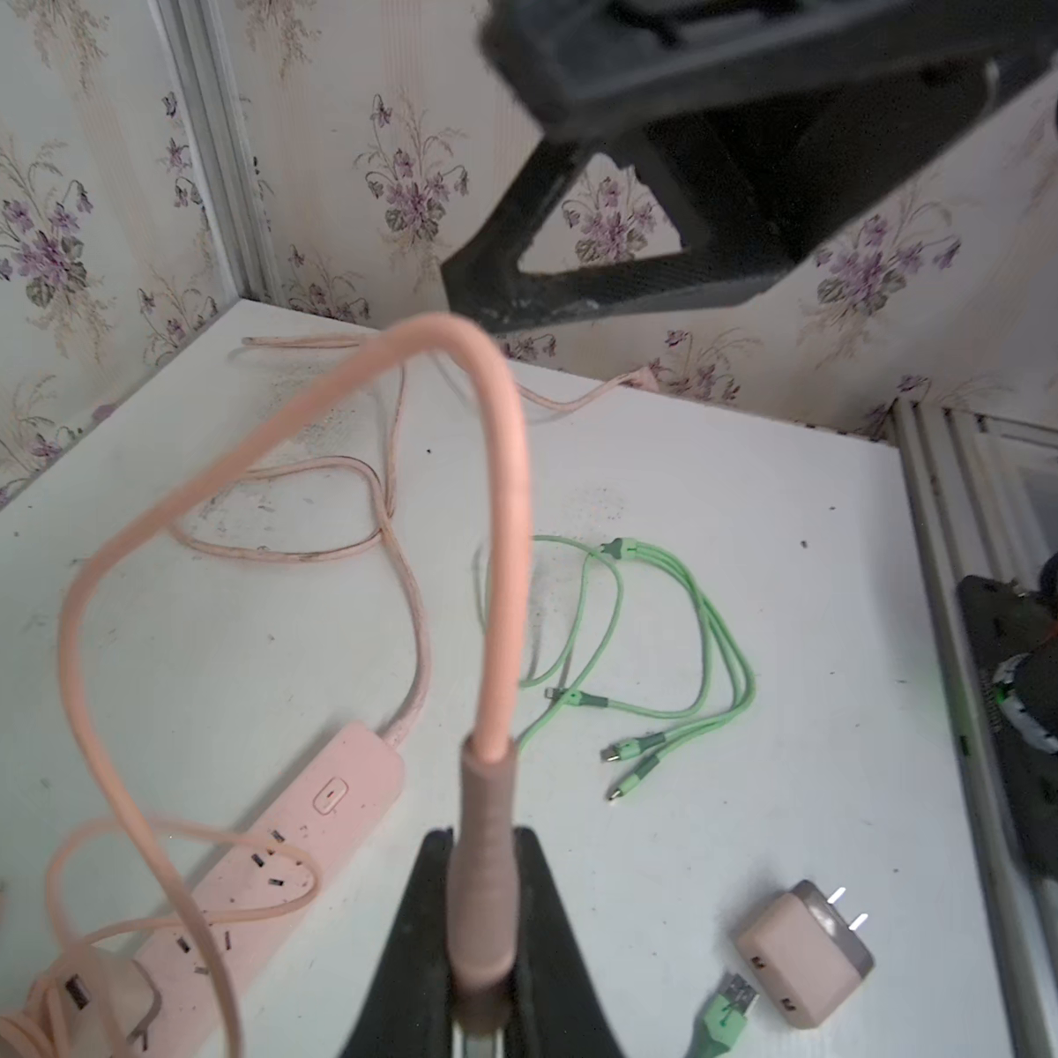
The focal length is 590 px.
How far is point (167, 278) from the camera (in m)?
0.632
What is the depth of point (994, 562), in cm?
47.0
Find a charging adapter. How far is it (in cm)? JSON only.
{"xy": [807, 953], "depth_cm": 28.0}
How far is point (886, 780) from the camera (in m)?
0.359
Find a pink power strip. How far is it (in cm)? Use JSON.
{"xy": [325, 813], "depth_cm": 31.3}
